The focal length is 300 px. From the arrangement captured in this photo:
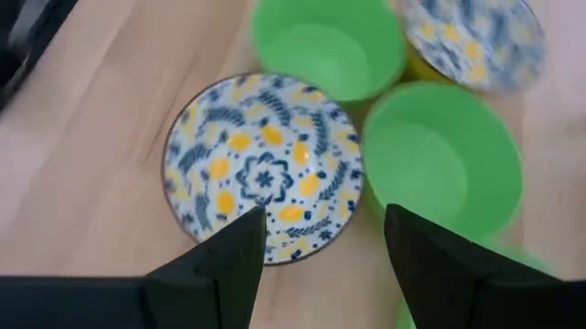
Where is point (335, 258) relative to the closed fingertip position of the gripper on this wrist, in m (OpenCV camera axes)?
(0.020, 0.050, 0.110)

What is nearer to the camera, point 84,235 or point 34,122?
point 84,235

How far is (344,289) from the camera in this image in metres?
0.213

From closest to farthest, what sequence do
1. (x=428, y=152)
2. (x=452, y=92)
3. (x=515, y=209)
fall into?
1. (x=515, y=209)
2. (x=452, y=92)
3. (x=428, y=152)

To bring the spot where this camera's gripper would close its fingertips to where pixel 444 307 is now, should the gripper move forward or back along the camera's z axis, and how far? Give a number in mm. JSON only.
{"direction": "back", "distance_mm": 39}

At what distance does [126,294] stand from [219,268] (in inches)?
1.07

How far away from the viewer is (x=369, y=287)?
215mm

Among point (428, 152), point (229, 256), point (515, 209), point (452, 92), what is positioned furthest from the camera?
point (428, 152)

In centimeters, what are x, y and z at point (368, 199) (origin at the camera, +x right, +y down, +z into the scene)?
(5.3, 2.4, 21.1)

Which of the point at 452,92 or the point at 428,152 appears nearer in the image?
the point at 452,92

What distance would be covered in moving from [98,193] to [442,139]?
0.904ft

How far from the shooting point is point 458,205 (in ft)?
0.784

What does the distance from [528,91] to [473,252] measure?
304mm

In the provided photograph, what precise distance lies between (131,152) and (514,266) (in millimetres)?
241

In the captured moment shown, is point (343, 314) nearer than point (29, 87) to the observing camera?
Yes

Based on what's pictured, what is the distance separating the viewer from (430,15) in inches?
10.78

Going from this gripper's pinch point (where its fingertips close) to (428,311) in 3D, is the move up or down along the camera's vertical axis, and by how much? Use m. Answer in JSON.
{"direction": "down", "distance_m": 0.020}

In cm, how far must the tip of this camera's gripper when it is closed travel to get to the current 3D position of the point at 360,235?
12.8

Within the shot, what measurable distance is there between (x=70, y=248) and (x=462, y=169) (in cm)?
30.2

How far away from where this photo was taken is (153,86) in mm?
247

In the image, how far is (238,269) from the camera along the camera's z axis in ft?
0.236

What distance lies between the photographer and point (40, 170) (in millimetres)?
216

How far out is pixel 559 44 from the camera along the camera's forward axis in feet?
1.026

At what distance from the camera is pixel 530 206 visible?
0.250 metres

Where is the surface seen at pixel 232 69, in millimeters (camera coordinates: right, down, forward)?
(-55, -85, 260)

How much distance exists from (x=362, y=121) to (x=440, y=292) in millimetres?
200

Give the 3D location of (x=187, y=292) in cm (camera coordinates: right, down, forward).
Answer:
(-1.7, 2.0, 4.7)
